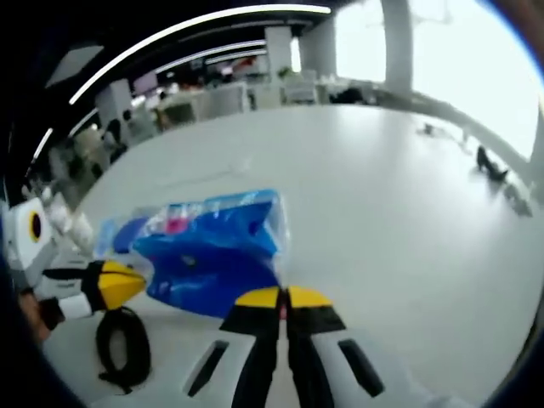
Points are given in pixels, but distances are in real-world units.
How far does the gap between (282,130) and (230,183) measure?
295 mm

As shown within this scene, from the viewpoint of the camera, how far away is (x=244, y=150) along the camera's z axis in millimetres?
440

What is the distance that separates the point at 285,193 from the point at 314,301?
0.22 metres

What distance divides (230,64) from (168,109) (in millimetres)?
3871

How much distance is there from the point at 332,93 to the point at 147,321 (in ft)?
10.02

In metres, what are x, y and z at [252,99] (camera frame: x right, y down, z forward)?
(-0.426, -1.699, 2.446)

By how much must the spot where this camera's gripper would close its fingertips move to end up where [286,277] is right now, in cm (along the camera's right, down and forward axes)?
(-0.3, 2.0, 5.8)

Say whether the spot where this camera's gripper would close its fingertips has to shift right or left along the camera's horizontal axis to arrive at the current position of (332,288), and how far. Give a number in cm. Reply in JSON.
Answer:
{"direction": "right", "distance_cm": 4.5}

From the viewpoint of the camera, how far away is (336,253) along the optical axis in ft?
0.66

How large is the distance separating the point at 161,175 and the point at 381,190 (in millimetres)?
506

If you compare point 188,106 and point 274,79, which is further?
point 274,79

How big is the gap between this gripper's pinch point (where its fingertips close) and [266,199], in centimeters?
6.7

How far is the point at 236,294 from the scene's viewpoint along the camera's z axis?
11.8 centimetres

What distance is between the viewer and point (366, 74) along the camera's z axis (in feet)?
7.45

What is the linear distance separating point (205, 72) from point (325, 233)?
10.799 feet

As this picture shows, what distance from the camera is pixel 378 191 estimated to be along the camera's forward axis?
0.28 m

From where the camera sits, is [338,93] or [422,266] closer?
[422,266]

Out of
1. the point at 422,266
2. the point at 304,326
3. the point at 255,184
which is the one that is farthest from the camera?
the point at 255,184

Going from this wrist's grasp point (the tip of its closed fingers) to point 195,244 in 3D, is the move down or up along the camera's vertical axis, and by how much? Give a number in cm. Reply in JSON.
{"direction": "up", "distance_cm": 2.9}

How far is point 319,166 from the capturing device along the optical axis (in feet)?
1.15

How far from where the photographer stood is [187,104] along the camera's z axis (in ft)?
5.36

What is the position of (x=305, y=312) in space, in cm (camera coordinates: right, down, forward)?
(1.3, 5.0, 7.6)

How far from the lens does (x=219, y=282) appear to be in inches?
4.77

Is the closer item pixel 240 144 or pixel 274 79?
pixel 240 144

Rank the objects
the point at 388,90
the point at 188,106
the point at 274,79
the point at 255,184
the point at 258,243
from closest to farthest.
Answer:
the point at 258,243 → the point at 255,184 → the point at 188,106 → the point at 388,90 → the point at 274,79

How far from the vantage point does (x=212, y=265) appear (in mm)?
121

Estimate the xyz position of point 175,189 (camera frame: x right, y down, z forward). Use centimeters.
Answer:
(-22.0, -3.7, 33.8)
